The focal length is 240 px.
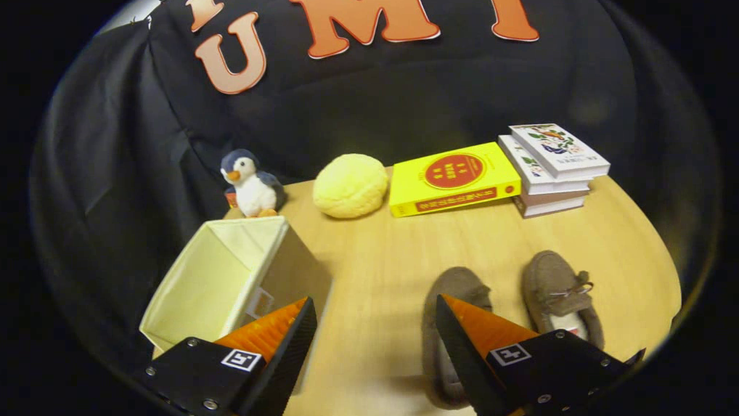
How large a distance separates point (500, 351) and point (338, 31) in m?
0.718

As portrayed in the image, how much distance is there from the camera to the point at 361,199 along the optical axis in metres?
0.475

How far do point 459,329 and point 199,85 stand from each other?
3.430 ft

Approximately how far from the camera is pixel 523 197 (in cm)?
39.3

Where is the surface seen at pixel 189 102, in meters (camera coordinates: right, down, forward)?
(-0.727, -0.479, 0.652)

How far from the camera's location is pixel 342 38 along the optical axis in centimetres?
46.5

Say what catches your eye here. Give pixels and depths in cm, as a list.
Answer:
- penguin toy (251, 184): 55.1 cm
- yellow ball (350, 185): 46.3 cm
- box (222, 274): 36.3 cm
- yellow book (453, 178): 46.1 cm
- wooden desk (374, 260): 41.5 cm

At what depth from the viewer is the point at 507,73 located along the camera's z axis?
1.544 feet

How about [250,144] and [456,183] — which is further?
[250,144]

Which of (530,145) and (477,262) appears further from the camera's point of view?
(530,145)

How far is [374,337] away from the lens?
0.293 meters

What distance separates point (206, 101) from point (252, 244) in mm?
740

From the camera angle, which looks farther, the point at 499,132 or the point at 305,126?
the point at 305,126

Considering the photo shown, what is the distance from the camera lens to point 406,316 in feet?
1.017

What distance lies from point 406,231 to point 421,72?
0.468 metres

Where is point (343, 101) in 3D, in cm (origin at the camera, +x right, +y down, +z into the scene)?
(-7.5, -34.7, 61.2)

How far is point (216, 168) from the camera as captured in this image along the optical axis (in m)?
0.848

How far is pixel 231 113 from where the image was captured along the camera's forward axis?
0.689 meters
